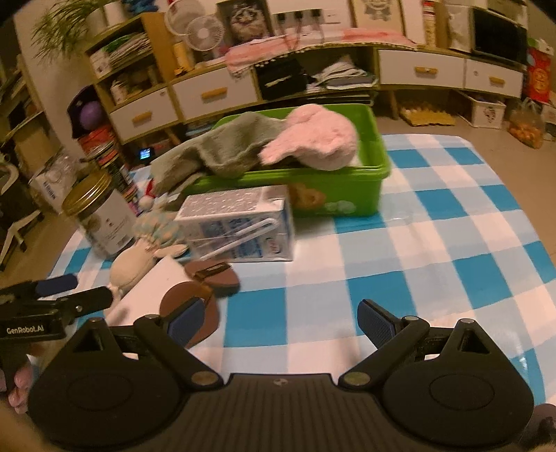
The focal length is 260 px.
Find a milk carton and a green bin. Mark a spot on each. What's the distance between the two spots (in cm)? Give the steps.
Milk carton: at (244, 225), depth: about 22.5 cm
Green bin: at (350, 190), depth: about 25.0 cm
Gap in the image plane: about 10.8 cm
Depth gap = 25.0 - 22.5 = 2.5 cm
Total distance = sqrt(gap in the image plane^2 + depth gap^2) = sqrt(10.8^2 + 2.5^2) = 11.1 cm
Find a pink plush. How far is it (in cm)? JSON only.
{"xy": [317, 135], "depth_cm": 18.9}
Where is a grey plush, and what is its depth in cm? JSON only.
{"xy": [228, 150], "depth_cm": 24.3}
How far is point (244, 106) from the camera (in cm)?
103.7
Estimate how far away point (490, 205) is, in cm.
24.4
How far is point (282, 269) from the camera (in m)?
0.247
